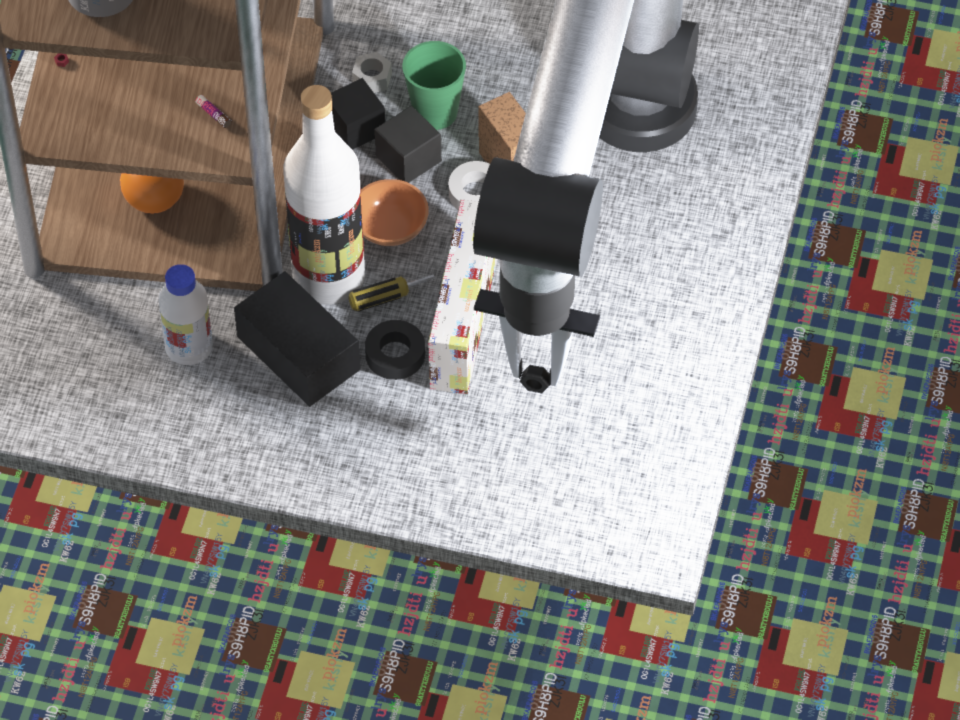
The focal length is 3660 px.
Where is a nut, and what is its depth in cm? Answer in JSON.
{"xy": [535, 379], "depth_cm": 357.5}
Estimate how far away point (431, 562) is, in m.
4.68
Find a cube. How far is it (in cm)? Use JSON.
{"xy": [356, 113], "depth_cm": 388.8}
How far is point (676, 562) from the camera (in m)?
3.63
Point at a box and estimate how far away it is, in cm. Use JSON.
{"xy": [456, 308], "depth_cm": 369.7}
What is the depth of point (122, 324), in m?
3.79
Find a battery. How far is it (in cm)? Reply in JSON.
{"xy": [213, 111], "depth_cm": 368.6}
